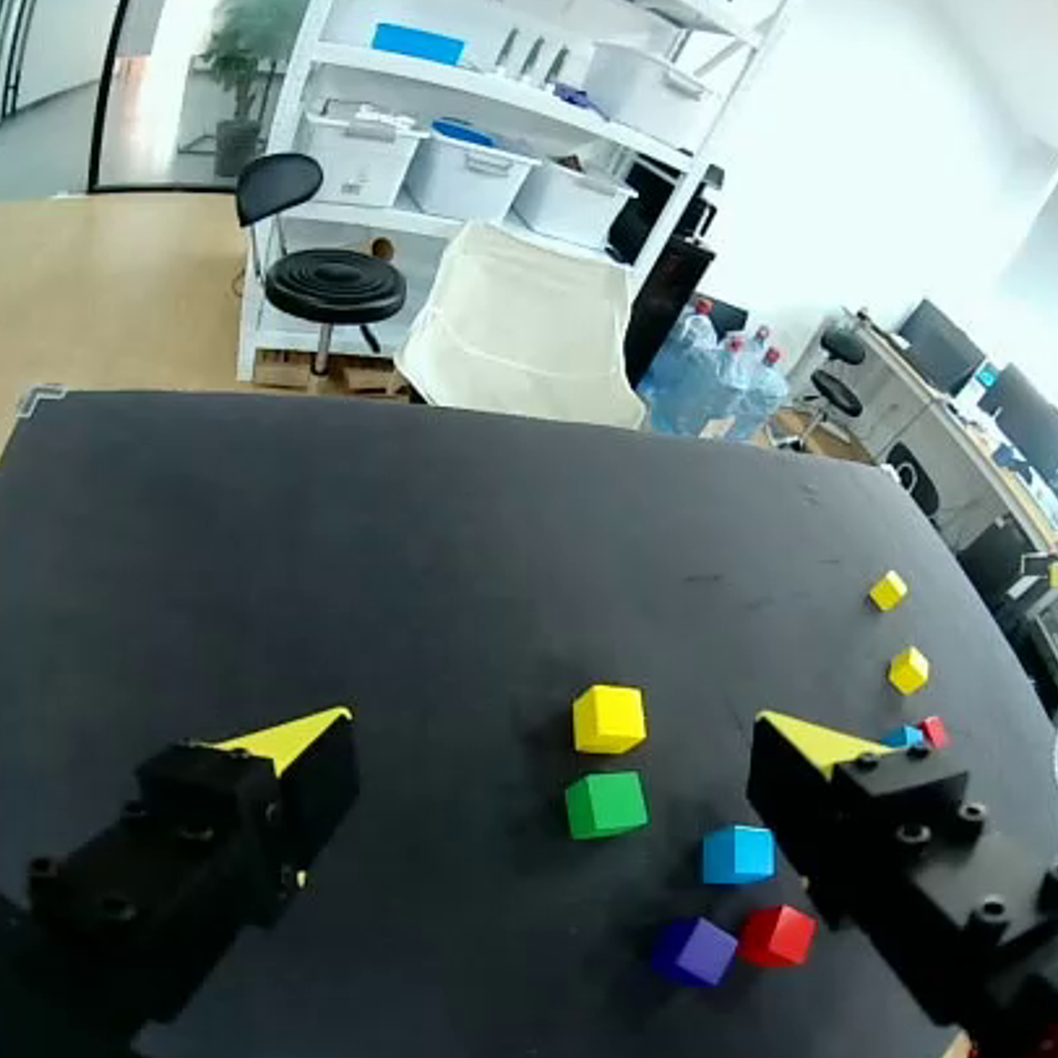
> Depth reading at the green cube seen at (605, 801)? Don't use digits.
two hundred forty-eight millimetres
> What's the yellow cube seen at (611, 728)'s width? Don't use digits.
thirty-eight millimetres
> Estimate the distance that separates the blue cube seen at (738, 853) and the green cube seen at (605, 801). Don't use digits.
eighty-seven millimetres
